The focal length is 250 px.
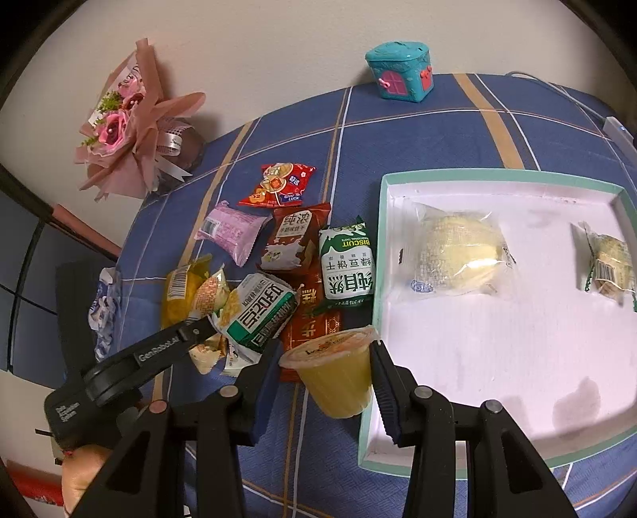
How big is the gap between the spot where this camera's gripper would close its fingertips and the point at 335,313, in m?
0.07

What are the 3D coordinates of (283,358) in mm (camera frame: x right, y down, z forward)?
(-18, 36, 108)

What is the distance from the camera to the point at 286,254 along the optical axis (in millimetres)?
209

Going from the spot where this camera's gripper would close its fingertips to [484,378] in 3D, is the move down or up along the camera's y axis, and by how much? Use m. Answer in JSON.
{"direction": "down", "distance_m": 0.032}

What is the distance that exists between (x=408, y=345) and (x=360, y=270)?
6.6cm

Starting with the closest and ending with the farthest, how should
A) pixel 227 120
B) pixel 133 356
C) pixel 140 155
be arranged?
1. pixel 133 356
2. pixel 140 155
3. pixel 227 120

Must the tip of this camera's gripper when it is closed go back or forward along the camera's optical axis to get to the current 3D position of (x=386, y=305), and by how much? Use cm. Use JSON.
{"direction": "forward", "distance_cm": 4.1}

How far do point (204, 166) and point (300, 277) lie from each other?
16.20 inches

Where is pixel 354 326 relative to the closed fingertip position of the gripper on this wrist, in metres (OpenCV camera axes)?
(0.024, 0.000, 0.061)

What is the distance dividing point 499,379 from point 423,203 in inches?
6.20

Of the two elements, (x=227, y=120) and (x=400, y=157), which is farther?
(x=227, y=120)

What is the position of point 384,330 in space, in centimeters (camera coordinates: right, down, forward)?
(4.6, 3.7, 17.4)

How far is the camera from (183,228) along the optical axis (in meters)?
0.37

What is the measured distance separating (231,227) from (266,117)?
0.32 m

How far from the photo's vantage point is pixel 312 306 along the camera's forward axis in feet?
0.64

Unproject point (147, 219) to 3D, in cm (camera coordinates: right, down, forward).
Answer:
(-44.1, -15.3, 48.9)

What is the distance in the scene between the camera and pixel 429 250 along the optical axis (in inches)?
5.97

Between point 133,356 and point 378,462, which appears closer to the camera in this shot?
point 133,356

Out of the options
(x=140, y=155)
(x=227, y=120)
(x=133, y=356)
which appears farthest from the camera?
(x=227, y=120)

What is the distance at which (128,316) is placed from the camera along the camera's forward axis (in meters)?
0.37

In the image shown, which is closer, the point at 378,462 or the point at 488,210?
the point at 378,462

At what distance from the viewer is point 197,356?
0.19 metres

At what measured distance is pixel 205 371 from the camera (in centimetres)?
19.8

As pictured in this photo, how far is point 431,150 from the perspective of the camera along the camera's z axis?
222mm

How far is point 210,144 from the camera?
488 millimetres

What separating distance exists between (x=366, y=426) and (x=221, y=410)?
0.11 meters

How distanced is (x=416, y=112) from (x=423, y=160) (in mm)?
103
